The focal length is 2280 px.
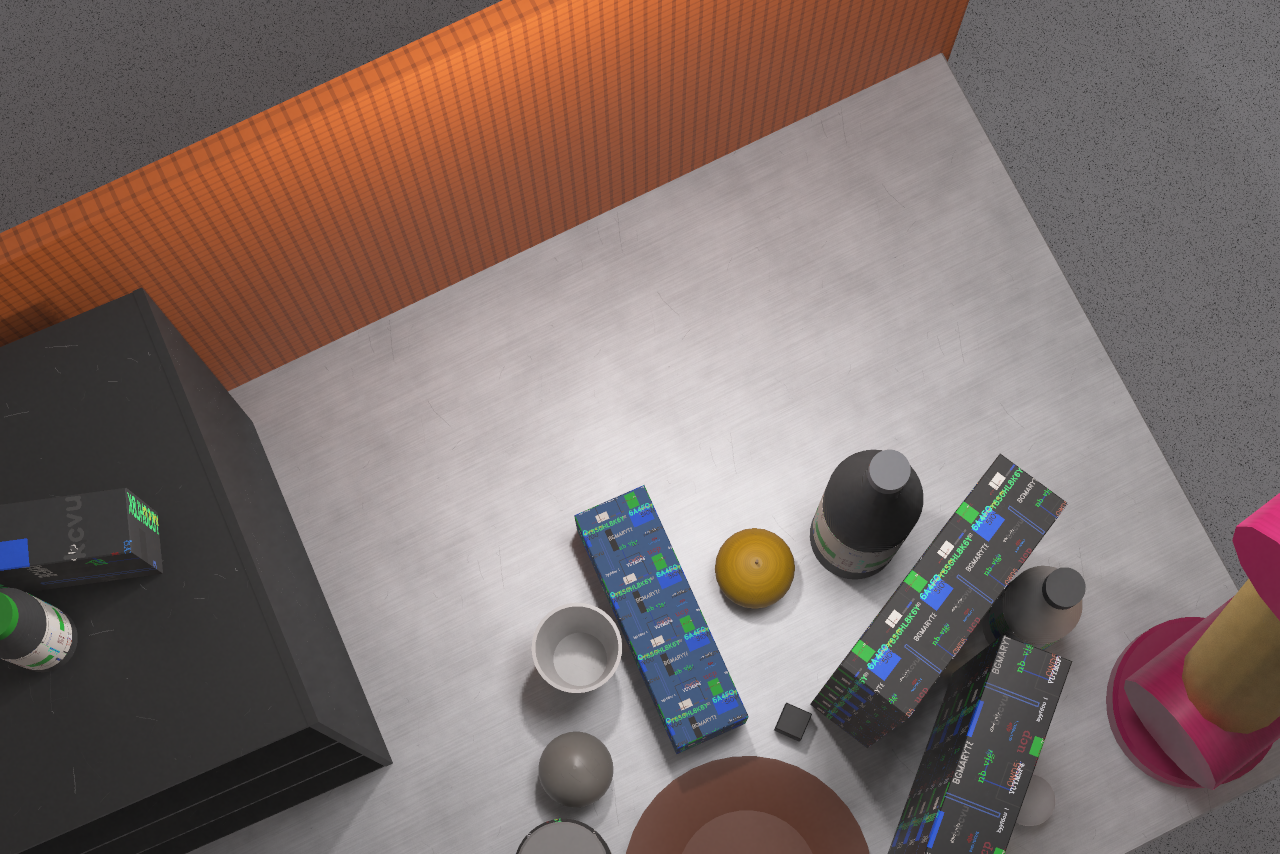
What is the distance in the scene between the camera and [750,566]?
1888 mm

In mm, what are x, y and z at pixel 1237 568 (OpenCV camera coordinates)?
(692, 164, 2642)

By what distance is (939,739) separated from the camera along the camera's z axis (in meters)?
1.827

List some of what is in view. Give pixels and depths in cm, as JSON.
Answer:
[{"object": "bottle", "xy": [866, 513], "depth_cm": 173.2}, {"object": "cup", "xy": [576, 647], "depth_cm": 193.3}]

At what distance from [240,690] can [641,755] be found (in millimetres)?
511

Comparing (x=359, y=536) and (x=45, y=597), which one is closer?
(x=45, y=597)

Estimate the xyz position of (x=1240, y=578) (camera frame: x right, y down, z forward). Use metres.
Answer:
(0.695, 0.175, 2.639)

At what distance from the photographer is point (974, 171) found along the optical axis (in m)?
2.022

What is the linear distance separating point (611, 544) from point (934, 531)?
0.940 ft

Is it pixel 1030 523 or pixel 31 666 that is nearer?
pixel 31 666

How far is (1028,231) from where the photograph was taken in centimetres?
201.0

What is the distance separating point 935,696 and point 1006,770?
293 millimetres

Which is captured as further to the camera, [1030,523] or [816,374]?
[816,374]

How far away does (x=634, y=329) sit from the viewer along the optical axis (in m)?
1.994

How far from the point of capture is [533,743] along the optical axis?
1.920 metres

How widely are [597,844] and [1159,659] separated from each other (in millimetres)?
465

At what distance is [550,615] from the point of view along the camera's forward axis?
185.0 cm

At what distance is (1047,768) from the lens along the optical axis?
6.279 feet
